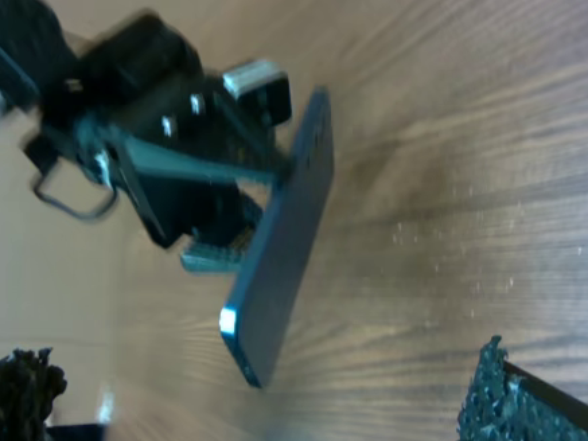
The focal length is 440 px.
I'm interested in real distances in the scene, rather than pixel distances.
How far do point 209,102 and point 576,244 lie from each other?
22.3 centimetres

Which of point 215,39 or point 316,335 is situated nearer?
point 316,335

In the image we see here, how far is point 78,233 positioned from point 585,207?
0.852m

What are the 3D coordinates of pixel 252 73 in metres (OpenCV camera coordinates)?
(-0.028, -0.099, 0.292)

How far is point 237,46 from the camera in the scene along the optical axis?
65.7 cm

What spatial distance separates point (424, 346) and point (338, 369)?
91 mm

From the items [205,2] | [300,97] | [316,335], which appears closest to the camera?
[316,335]

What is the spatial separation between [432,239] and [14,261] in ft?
2.529

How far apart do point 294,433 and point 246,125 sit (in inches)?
12.49

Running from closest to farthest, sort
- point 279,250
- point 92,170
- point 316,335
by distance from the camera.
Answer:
point 279,250
point 92,170
point 316,335

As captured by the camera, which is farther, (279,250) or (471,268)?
(471,268)

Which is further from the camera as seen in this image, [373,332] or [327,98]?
[373,332]

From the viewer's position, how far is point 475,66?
13.14 inches

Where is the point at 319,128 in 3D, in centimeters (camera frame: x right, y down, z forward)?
(1.4, -5.2, 24.6)

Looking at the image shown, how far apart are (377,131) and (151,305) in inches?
20.68

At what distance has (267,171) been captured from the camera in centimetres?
20.5

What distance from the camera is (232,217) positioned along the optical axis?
299 mm

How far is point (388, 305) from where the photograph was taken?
1.172ft

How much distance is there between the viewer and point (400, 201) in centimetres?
36.6

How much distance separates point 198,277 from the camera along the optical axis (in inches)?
24.53

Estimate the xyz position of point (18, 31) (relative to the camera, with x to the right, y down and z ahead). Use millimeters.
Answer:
(-164, -113, 246)

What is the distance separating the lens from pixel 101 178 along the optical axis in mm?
272

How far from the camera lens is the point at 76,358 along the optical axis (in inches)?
32.14
